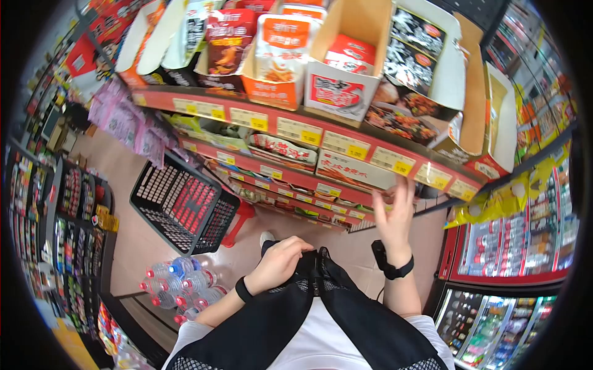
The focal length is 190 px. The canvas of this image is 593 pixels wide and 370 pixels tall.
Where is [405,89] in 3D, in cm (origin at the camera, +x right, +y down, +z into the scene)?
(10.0, -7.5, 13.9)

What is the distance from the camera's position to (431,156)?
0.678 ft

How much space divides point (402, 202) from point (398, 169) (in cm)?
6.2

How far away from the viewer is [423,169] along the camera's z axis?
223 mm

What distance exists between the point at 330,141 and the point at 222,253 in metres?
1.33

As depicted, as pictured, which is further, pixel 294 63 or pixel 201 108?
pixel 201 108

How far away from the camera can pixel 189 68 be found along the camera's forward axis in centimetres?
20.0

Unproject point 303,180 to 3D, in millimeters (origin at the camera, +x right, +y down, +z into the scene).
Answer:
(21, 20, 479)

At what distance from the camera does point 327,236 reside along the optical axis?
132.5 cm

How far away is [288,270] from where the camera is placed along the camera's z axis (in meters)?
0.31

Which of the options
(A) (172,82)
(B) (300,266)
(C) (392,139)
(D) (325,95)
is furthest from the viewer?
(B) (300,266)

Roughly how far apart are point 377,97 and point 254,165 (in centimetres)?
38.2

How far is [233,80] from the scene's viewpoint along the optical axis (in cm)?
20.9

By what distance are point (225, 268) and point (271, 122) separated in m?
1.33

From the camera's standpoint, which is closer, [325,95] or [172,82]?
[325,95]

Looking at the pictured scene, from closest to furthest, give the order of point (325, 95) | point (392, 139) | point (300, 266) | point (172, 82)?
1. point (325, 95)
2. point (392, 139)
3. point (172, 82)
4. point (300, 266)

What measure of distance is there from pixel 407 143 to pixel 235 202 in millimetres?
836

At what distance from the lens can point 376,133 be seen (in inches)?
8.57

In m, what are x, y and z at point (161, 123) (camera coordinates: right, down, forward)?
(-0.400, -0.147, 0.455)

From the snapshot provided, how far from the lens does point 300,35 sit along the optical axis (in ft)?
0.57

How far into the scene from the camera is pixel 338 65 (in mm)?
228

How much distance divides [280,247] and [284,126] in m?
0.21
